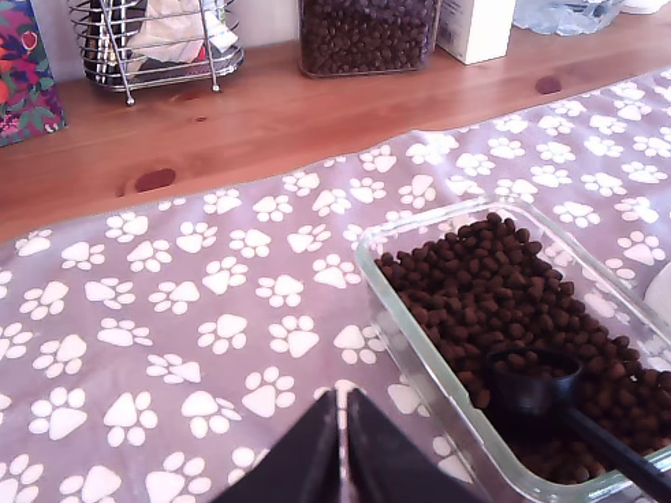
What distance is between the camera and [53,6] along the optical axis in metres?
0.59

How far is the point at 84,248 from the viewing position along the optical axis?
0.45 metres

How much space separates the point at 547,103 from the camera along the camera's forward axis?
62.0 centimetres

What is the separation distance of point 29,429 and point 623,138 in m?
0.52

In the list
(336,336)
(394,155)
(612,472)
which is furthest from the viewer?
(394,155)

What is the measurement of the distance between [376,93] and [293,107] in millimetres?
89

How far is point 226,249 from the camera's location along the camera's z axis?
1.459 feet

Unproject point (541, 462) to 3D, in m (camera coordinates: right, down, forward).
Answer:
(0.092, 0.094, 0.275)

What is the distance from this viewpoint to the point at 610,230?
464mm

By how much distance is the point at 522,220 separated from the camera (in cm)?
38.4

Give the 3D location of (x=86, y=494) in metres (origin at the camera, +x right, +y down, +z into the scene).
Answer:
(-0.125, 0.121, 0.304)

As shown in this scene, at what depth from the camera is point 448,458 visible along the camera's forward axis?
0.32 meters

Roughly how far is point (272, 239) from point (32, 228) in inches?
7.25

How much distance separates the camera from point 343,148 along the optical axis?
1.830 ft

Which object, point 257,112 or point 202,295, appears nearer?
point 202,295

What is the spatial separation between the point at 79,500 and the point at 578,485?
232 millimetres

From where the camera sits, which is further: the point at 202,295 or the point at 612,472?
the point at 202,295

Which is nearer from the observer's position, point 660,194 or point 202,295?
point 202,295

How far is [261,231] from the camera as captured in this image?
46.2 cm

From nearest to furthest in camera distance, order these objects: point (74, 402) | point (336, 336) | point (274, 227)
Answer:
point (74, 402) → point (336, 336) → point (274, 227)

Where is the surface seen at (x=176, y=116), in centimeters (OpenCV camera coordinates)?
(-15.3, -13.0, 59.9)

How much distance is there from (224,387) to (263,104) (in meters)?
0.35

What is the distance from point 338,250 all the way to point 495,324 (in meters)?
0.14
